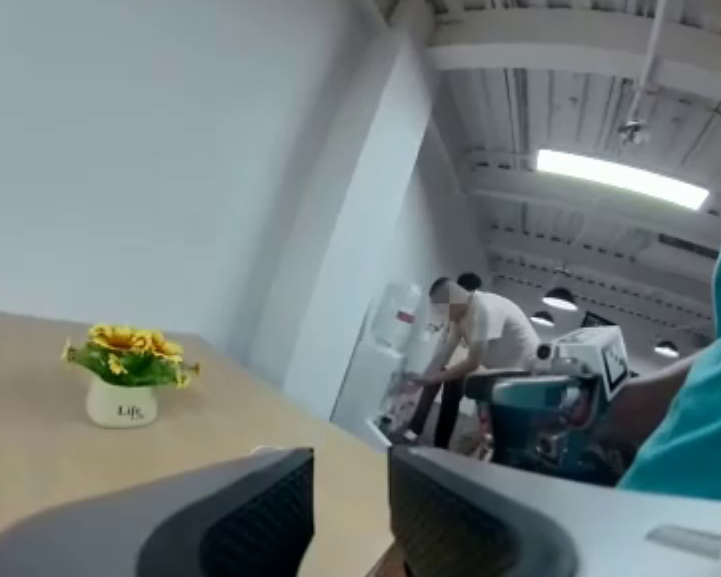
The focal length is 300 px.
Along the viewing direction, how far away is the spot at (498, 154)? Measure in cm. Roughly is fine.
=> 251 cm
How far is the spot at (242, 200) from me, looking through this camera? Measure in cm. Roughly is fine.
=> 107 cm
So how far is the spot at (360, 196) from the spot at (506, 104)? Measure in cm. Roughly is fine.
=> 160 cm
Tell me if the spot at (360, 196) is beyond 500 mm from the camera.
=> yes
